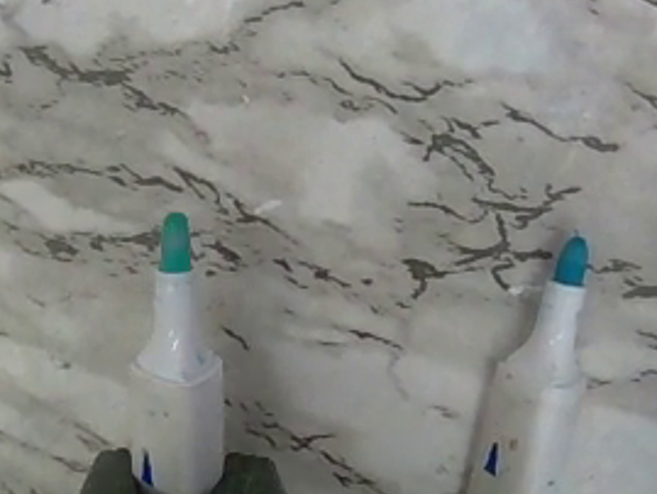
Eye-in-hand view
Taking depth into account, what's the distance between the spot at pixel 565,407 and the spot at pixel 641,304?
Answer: about 1.9 cm
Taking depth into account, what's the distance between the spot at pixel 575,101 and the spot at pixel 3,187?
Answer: about 8.4 cm
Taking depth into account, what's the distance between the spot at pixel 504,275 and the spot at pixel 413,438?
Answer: about 2.8 cm
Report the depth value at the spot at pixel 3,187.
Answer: about 14.4 cm
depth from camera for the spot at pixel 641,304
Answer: about 14.2 cm
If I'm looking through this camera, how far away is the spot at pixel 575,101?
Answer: about 13.8 cm
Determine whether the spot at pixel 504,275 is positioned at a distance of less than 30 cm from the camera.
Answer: yes
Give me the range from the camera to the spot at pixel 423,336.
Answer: about 14.4 cm
